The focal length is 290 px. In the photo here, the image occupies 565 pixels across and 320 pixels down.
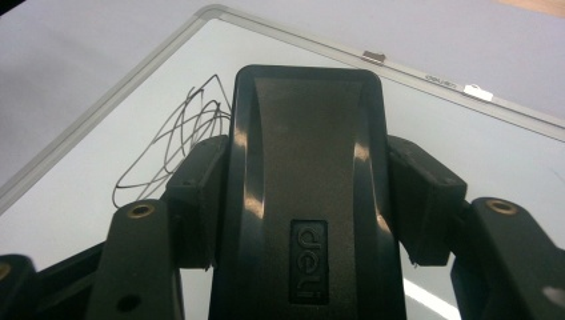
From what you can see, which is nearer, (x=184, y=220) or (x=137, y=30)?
(x=184, y=220)

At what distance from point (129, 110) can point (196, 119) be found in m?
0.056

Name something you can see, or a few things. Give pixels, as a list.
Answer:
- black eraser (307, 194)

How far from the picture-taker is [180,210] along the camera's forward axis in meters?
0.070

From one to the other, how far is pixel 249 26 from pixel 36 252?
23.2 cm

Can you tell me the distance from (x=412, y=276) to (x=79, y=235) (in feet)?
0.649

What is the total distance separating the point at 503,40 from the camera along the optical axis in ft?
0.809

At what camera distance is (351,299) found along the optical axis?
0.226 feet

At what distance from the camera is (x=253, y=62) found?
0.243 meters

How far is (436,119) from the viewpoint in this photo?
0.206m

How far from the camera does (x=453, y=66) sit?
234 mm

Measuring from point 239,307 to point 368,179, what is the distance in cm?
4.7

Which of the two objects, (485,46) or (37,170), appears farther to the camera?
(485,46)

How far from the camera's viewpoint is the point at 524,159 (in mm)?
188

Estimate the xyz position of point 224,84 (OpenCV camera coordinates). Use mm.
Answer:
(-45, -61, 231)

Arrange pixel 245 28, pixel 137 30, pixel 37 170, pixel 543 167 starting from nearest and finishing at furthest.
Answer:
pixel 543 167
pixel 37 170
pixel 245 28
pixel 137 30

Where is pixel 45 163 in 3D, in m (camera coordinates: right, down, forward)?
(-0.172, 0.002, 0.210)

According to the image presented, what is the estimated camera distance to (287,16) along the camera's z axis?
0.912 ft
